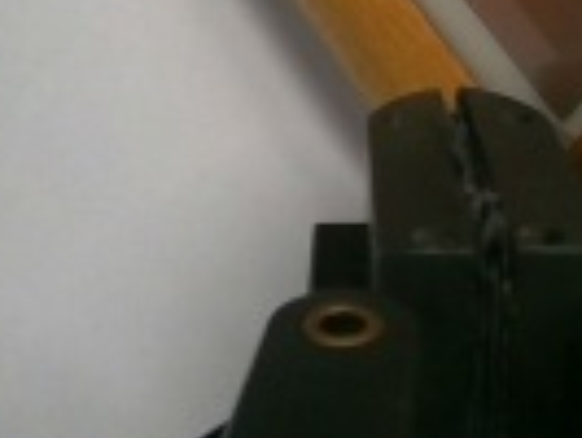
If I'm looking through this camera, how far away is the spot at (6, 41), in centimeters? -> Looks like 13.9 centimeters.
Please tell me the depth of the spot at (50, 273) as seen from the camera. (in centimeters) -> 12.4 centimeters or so.
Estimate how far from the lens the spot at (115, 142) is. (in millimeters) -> 132 millimeters, roughly.
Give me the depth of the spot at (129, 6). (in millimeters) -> 141 millimeters or so.
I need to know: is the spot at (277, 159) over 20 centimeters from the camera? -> Nope.
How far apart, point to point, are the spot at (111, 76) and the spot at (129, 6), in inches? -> About 0.5 inches apart.
